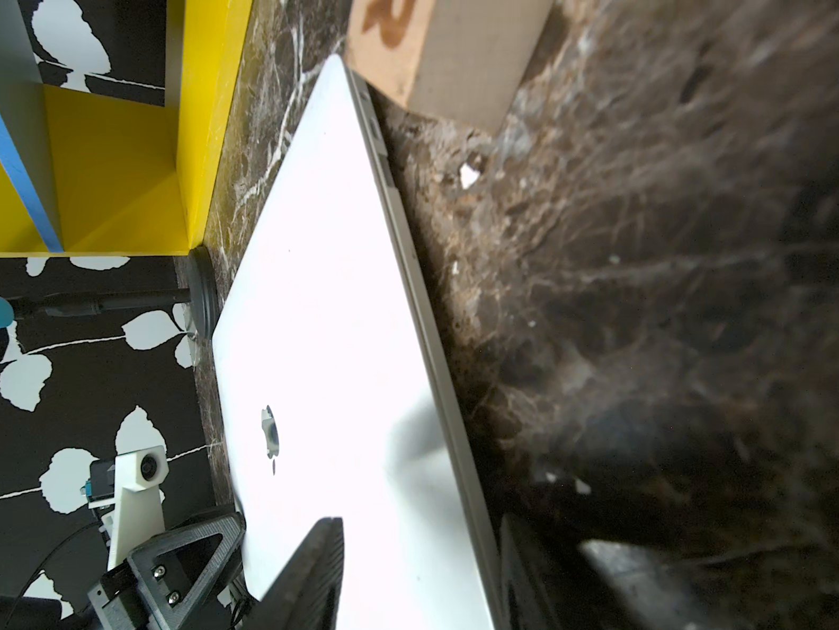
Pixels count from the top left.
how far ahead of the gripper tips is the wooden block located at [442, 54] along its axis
21 millimeters
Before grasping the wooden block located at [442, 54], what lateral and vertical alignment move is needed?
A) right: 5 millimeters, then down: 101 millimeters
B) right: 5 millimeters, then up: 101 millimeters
B) right: 5 millimeters, then up: 101 millimeters
